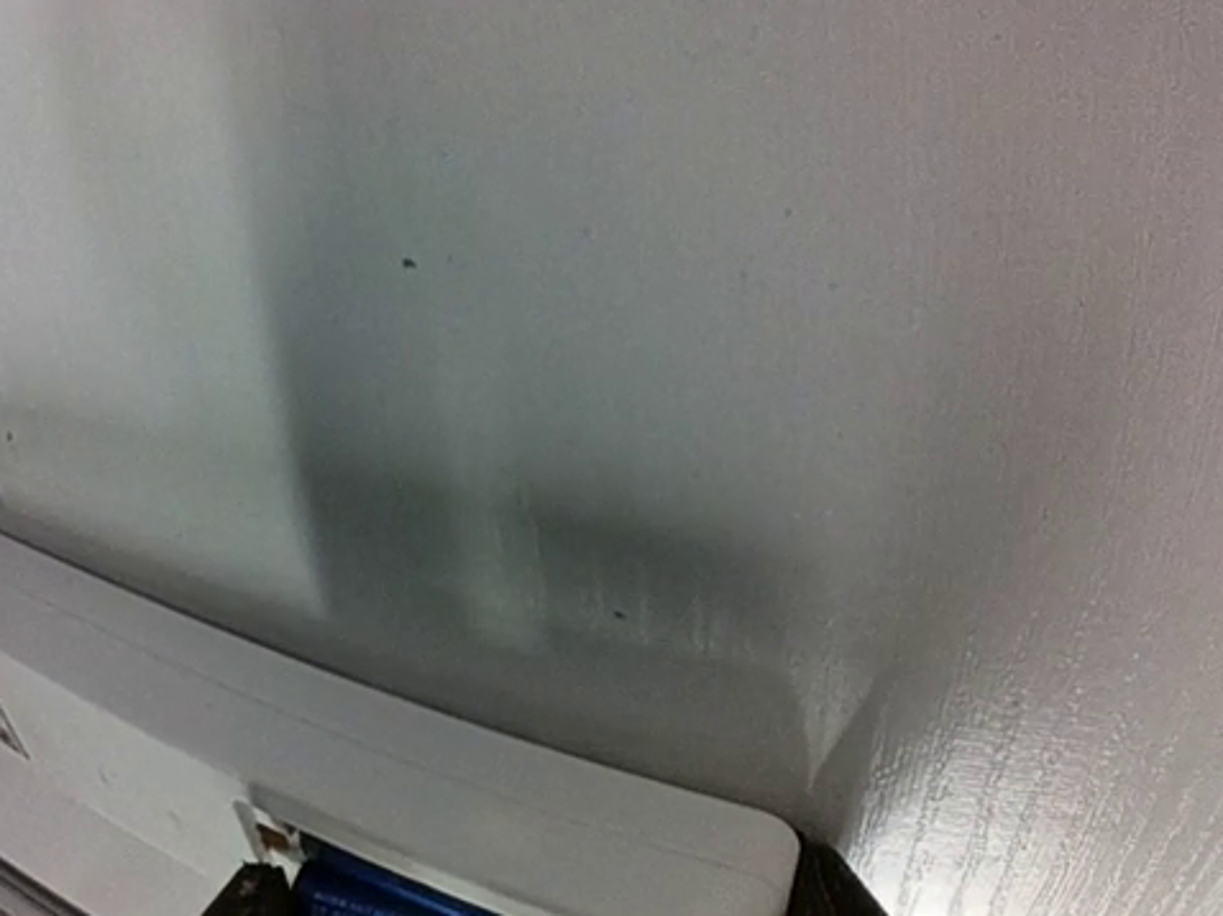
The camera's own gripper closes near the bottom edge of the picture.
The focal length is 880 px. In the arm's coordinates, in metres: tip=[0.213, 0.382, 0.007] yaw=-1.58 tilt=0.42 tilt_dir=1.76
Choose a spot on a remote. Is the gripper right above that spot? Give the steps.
Remote: at (379, 743)
Spot straight below the gripper: (531, 910)
Error right in the image ≈ -0.018 m
Error up in the image ≈ 0.020 m
Image right, in the arm's axes = (cos(yaw), sin(yaw)) = (cos(-1.58), sin(-1.58)) = (-0.009, -1.000)
Image up, in the arm's axes = (-sin(yaw), cos(yaw)) = (1.000, -0.009)
Move = error right × image right + error up × image up = -0.018 × (-0.009, -1.000) + 0.020 × (1.000, -0.009) = (0.020, 0.018) m
Target = tip + move = (0.213, 0.382) + (0.020, 0.018) = (0.233, 0.400) m
Distance to move = √(0.020² + 0.018²) = 0.027 m
Lined up (within 0.02 m)? 0.027 ≥ 0.02, so no
